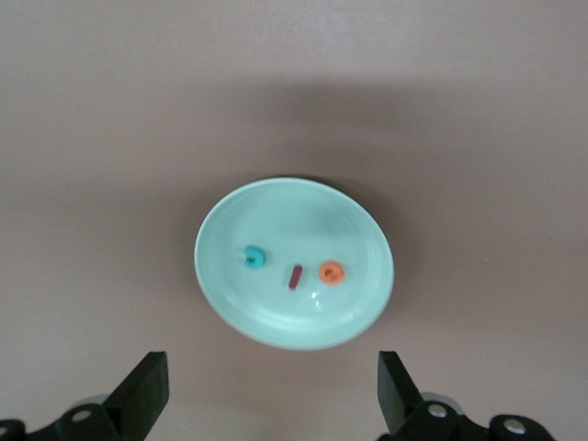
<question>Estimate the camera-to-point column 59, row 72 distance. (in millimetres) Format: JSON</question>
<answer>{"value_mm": 317}</answer>
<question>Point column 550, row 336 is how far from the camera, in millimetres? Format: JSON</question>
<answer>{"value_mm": 377}</answer>
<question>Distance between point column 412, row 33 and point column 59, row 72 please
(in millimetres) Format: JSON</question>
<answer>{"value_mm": 306}</answer>
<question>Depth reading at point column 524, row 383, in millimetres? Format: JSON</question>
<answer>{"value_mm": 409}</answer>
